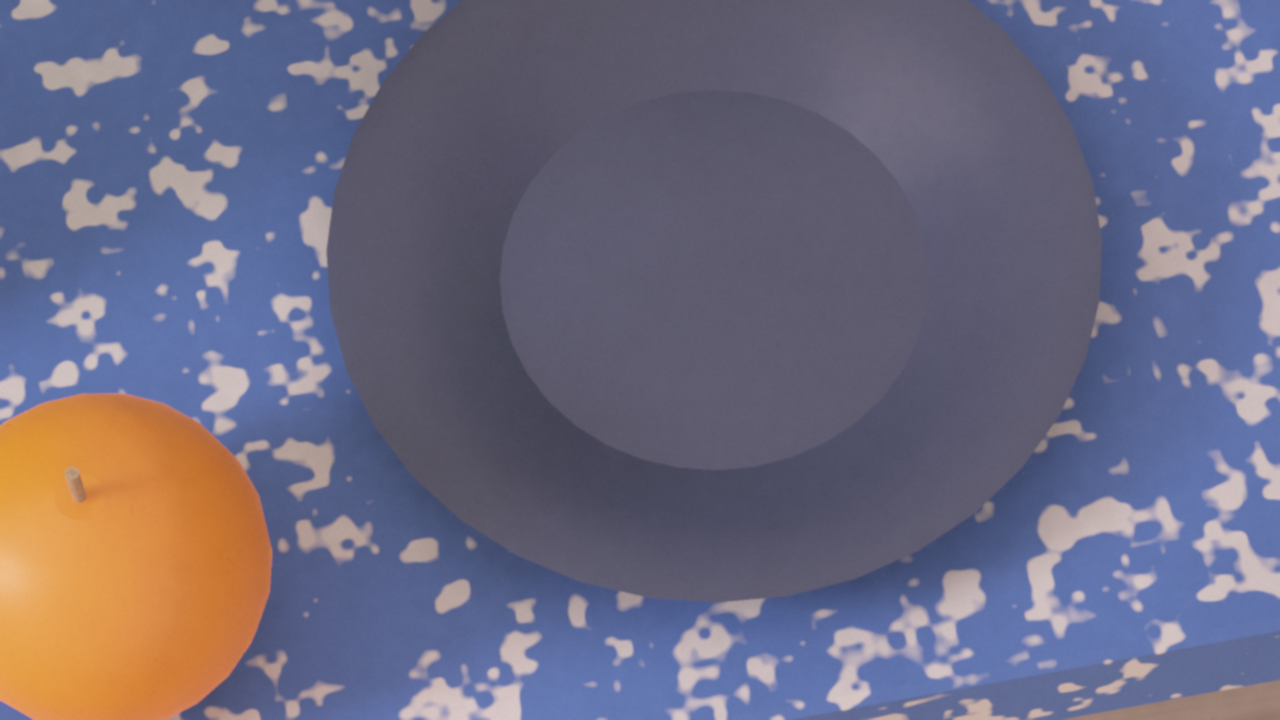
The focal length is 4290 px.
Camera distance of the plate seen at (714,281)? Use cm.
84.6
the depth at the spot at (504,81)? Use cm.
85.8
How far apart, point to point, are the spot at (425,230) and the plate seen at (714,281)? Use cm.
5.8
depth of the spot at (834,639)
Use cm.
81.6
